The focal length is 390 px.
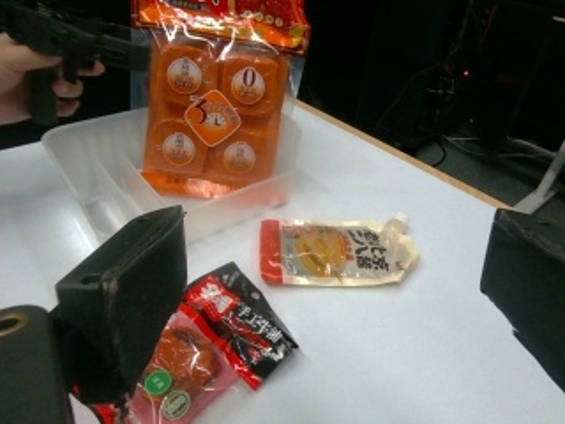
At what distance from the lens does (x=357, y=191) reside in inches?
19.32

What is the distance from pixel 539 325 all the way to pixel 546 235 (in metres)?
0.02

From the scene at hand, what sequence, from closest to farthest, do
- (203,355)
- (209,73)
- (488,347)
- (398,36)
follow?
(203,355), (488,347), (209,73), (398,36)

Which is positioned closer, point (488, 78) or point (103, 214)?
point (103, 214)

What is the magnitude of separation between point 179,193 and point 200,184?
0.03 m

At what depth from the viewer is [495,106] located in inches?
66.22

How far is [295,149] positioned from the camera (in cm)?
43.7

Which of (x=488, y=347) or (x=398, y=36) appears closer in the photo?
(x=488, y=347)

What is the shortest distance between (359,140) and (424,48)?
1097 millimetres

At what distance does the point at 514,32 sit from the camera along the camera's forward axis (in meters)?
1.55

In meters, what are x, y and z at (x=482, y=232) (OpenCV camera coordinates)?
(0.235, 0.024, 0.441)

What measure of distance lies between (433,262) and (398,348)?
0.391 ft

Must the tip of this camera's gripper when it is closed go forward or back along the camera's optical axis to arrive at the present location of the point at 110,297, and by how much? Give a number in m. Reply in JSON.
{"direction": "back", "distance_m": 0.048}

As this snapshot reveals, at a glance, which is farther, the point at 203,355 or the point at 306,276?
the point at 306,276

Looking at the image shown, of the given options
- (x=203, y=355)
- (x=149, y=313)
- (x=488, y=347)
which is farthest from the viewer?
(x=488, y=347)

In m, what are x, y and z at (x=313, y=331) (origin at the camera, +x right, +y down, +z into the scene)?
(0.026, 0.101, 0.324)

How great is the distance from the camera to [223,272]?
1.143 feet

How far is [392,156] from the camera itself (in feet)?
1.86

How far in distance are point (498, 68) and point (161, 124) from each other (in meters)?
1.78

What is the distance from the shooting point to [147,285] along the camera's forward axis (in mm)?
76

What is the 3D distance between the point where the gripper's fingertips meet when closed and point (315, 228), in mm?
296

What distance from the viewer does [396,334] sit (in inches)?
12.79

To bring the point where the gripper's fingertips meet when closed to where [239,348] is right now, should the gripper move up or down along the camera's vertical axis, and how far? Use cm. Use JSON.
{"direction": "down", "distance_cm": 9.8}

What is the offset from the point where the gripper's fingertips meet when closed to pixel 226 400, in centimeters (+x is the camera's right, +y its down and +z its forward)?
(-5.2, 12.8, 16.3)

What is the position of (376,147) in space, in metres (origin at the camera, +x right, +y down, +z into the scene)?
(0.147, -0.100, 0.589)

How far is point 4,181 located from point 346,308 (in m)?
0.42

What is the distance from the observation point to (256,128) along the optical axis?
434mm
